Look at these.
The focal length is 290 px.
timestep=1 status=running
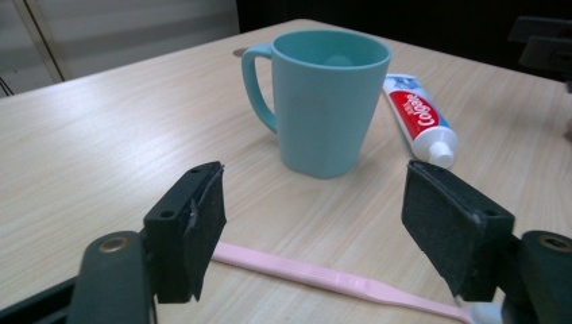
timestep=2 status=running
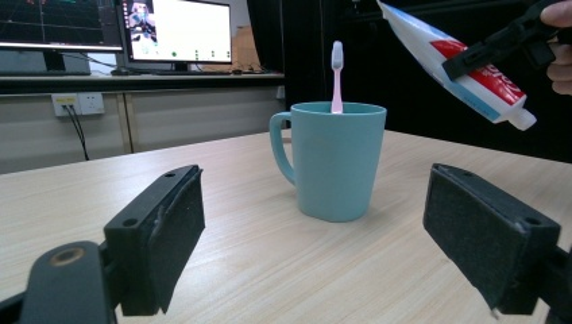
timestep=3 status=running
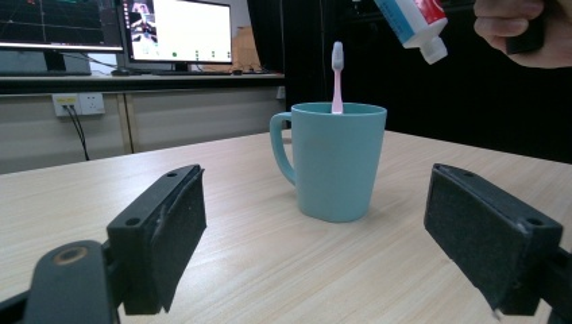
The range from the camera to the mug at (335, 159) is 246 millimeters.
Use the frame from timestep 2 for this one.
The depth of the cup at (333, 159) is 246 millimeters.
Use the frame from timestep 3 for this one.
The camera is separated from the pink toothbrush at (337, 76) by 315 millimeters.
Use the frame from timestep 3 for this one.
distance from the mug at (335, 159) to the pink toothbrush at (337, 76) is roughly 115 millimeters
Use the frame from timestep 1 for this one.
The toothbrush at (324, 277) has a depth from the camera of 179 millimeters.
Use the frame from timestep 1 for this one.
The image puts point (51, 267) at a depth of 180 millimeters.
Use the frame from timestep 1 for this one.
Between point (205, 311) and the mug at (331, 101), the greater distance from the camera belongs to the mug at (331, 101).
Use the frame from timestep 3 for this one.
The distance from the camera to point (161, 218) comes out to 70 millimeters.
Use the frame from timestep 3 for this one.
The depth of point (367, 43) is 1506 millimeters.
